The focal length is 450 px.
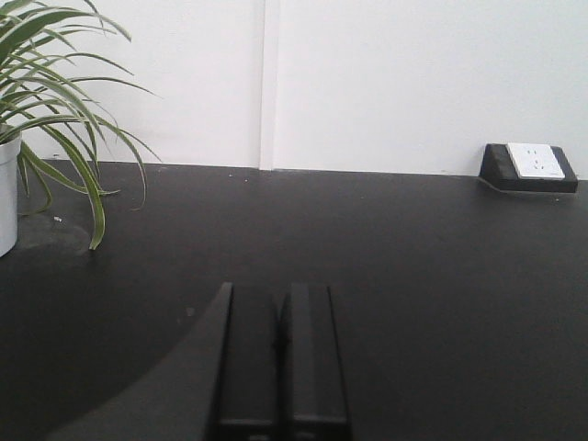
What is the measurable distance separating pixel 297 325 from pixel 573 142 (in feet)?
3.297

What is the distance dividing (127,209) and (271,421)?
2.084 ft

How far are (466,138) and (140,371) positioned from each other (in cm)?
76.1

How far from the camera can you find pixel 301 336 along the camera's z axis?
0.305 feet

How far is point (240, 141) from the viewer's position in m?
0.878

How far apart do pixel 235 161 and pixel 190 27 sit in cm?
25.5

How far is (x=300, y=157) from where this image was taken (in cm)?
89.5

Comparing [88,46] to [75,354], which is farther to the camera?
[88,46]

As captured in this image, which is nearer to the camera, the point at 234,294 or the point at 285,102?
the point at 234,294

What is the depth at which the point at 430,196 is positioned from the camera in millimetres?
793

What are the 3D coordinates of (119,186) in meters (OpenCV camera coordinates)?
(-0.271, -0.019, 0.751)

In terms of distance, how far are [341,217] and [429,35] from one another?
1.301 feet

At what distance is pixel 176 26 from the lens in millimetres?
800

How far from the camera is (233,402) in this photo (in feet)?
0.257

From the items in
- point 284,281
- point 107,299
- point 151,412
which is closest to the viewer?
point 151,412

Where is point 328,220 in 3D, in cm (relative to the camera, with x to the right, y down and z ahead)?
(6.6, 3.3, 66.5)

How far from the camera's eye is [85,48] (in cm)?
80.6

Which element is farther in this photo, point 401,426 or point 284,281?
point 284,281

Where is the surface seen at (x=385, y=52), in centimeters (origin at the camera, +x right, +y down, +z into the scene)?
(18.6, -26.7, 83.1)

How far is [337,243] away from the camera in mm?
595

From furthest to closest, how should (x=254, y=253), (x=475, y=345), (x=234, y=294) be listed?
(x=254, y=253) > (x=475, y=345) > (x=234, y=294)

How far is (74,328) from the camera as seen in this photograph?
0.402m

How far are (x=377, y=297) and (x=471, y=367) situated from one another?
0.119 m
